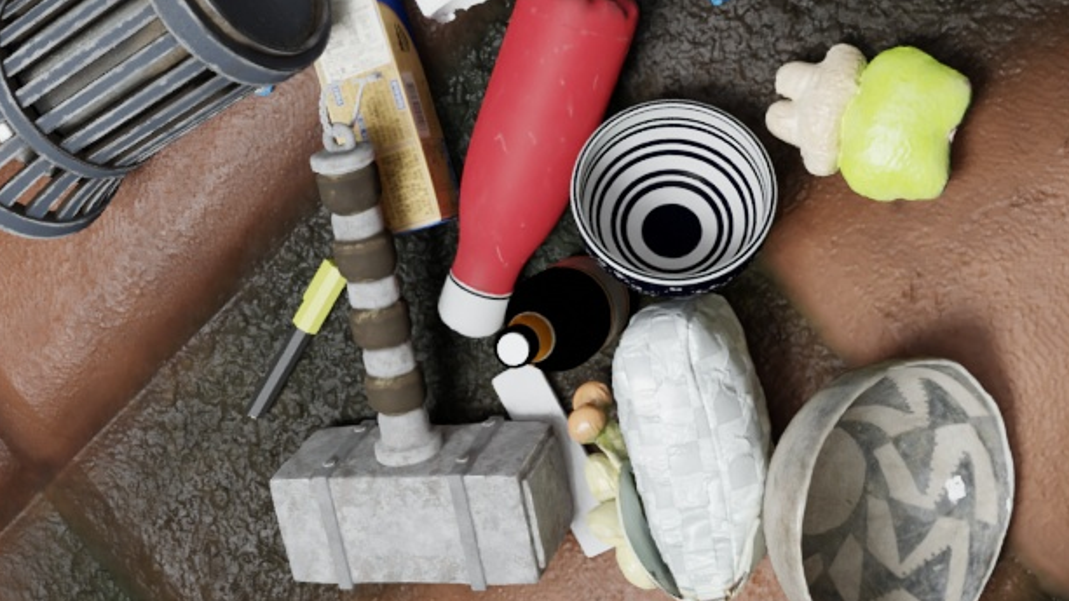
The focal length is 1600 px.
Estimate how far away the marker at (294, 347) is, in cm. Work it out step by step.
Edge pixels: (336, 267), (252, 418)
Actual size across the view ≈ 11.6 cm
Size in the image = √((336 - 252)² + (418 - 267)²) = 173 px
Distance = focal length · actual size / size in the image = 1600 · 11.6 / 173 = 107.3 cm
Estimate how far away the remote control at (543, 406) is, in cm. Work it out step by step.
Edge pixels: (507, 368), (607, 550)
Actual size across the view ≈ 13.4 cm
Size in the image = √((607 - 507)² + (550 - 368)²) = 208 px
Distance = focal length · actual size / size in the image = 1600 · 13.4 / 208 = 103.1 cm
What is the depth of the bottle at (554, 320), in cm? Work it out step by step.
Edge pixels: (506, 313), (630, 313)
Actual size across the view ≈ 7.3 cm
Size in the image = 630 - 506 = 124 px
Distance = focal length · actual size / size in the image = 1600 · 7.3 / 124 = 94.2 cm
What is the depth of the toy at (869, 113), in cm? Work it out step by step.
Edge pixels: (765, 113), (966, 113)
Actual size across the view ≈ 11.8 cm
Size in the image = 966 - 765 = 201 px
Distance = focal length · actual size / size in the image = 1600 · 11.8 / 201 = 93.9 cm
